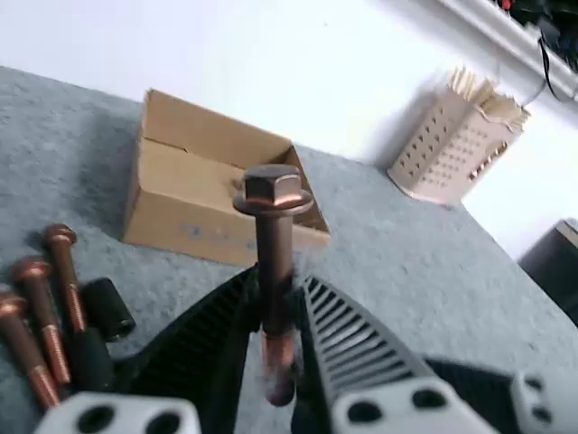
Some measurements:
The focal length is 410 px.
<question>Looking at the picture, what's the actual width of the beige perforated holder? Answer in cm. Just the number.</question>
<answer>11.5</answer>
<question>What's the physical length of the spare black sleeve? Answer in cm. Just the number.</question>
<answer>3.6</answer>
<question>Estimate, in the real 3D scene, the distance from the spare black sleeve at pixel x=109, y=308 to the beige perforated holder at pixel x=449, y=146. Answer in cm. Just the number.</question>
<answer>45.9</answer>
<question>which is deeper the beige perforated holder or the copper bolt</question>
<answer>beige perforated holder</answer>
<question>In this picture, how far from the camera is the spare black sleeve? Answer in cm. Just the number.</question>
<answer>22.1</answer>
